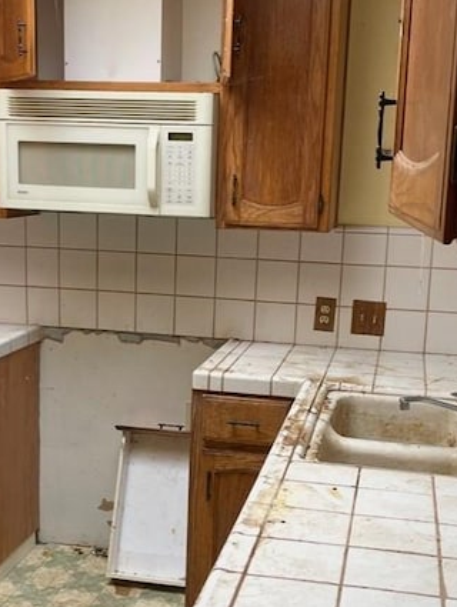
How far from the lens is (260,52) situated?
2.40 m

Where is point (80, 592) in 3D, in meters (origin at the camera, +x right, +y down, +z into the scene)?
(-0.49, 0.96, 2.68)

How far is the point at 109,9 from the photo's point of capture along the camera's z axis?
8.04 feet

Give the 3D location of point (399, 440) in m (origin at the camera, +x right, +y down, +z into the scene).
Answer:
(0.43, 0.35, 2.08)

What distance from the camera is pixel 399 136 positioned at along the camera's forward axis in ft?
3.78

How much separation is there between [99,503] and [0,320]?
746mm

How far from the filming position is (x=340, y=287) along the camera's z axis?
267cm

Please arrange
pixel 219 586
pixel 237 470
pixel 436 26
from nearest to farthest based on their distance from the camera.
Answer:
pixel 436 26, pixel 219 586, pixel 237 470

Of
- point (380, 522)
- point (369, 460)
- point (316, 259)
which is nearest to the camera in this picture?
point (380, 522)

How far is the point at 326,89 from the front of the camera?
2376 mm

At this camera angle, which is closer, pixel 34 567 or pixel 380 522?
pixel 380 522

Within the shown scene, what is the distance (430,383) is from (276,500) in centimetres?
104

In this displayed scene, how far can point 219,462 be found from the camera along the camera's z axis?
227cm

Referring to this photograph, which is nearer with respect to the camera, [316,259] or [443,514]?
[443,514]

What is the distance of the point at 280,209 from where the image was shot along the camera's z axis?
7.96 ft

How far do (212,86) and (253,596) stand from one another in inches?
66.3

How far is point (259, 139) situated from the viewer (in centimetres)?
242

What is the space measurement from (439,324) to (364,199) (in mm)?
463

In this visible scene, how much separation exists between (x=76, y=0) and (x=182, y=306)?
3.27ft

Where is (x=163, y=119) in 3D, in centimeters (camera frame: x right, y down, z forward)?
(-19, -52, 238)

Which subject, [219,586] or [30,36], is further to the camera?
[30,36]

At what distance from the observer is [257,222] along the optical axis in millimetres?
2443

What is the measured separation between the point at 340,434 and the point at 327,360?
0.48m
